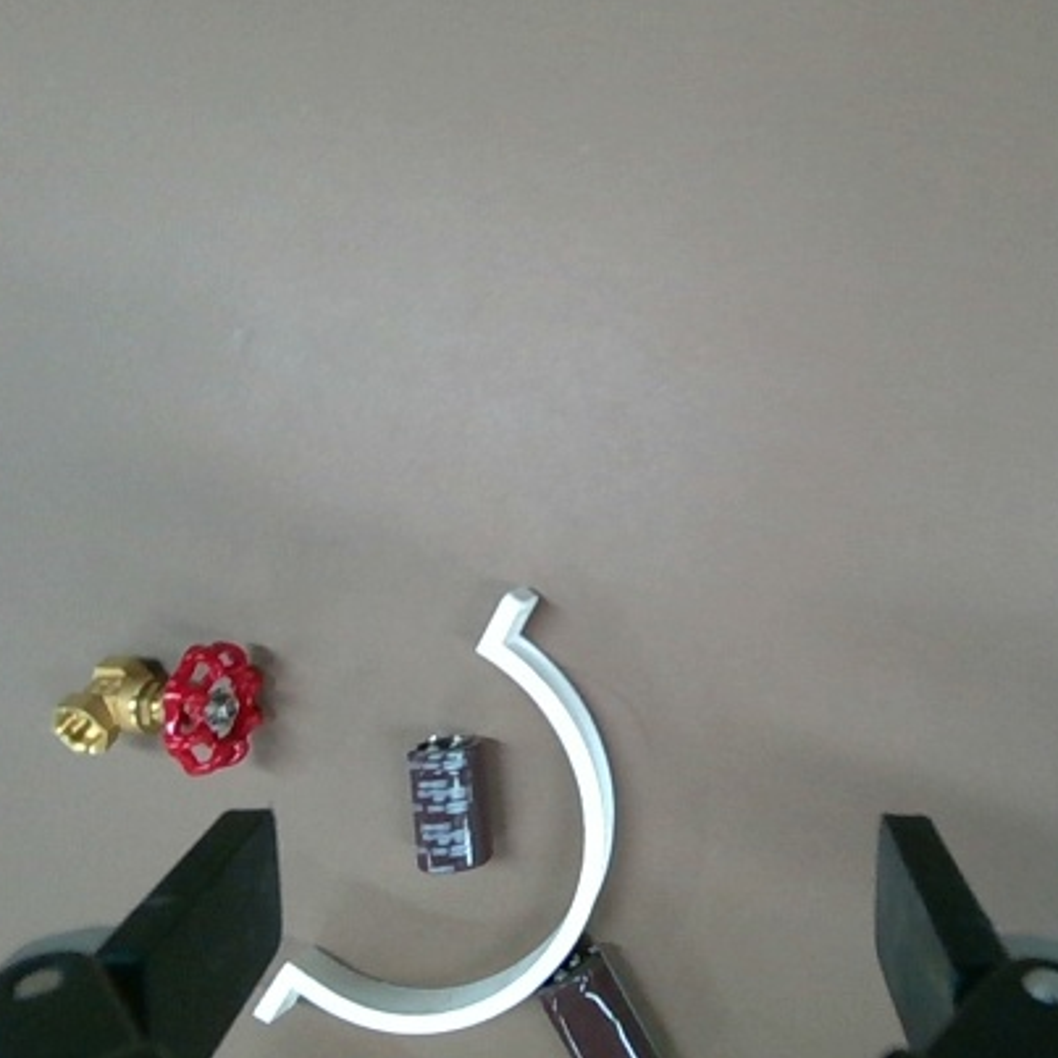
**the capacitor, width**
2.9 cm

**What's your best estimate of how long the capacitor is?**
5.1 cm

**Need depth of the red handwheel from the camera.**
38.3 cm

